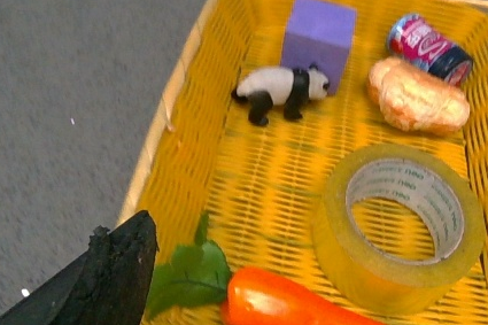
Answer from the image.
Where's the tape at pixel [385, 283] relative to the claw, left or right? Right
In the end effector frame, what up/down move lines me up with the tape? Down 14.4 cm
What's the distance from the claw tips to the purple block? 31.0 cm
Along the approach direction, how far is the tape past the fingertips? 11.9 cm
